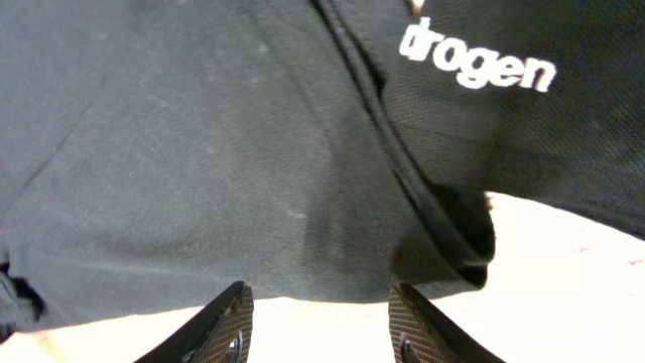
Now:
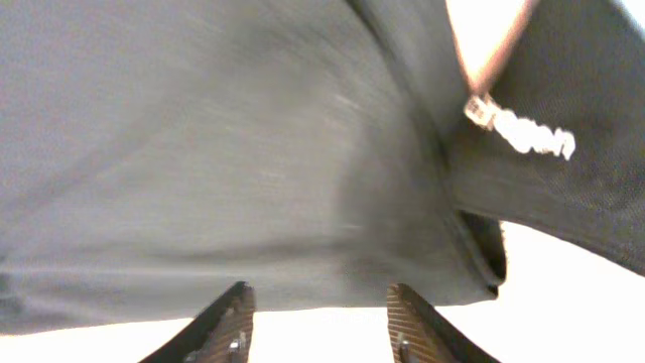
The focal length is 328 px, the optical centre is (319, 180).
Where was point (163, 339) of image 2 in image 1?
[158, 326]
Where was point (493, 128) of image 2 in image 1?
[433, 62]
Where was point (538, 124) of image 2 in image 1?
[503, 54]
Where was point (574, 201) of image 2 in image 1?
[562, 155]
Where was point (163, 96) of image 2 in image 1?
[87, 74]
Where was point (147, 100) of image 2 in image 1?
[74, 81]
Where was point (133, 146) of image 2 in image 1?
[77, 134]
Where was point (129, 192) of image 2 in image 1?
[88, 183]
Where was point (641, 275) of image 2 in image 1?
out of view
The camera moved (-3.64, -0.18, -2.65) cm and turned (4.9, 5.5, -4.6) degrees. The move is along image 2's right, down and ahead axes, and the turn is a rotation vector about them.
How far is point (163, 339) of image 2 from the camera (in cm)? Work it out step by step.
Match in image 1: (158, 326)
Lens distortion: small
With the camera's turn undone = (158, 326) rotated by (-4.9, -5.5, 4.6) degrees = (95, 354)
Shift in x = 95 - 163 = -68 px
Pixels from centre = 95 - 319 = -224 px
Depth = (focal length * move right - pixels from centre * move ahead) / shift = (328 * (-3.64) - (-224) * (-2.65)) / (-68) = (-1193.92 - 593.6) / (-68) = -1787.52 / (-68) = 26.3 cm
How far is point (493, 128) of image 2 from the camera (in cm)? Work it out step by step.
Match in image 1: (433, 62)
Lens distortion: small
With the camera's turn undone = (433, 62) rotated by (-4.9, -5.5, 4.6) degrees = (404, 103)
Shift in x = 404 - 493 = -89 px
Pixels from centre = 404 - 319 = 85 px
Depth = (focal length * move right - pixels from centre * move ahead) / shift = (328 * (-3.64) - 85 * (-2.65)) / (-89) = (-1193.92 - (-225.25)) / (-89) = -968.67 / (-89) = 10.9 cm
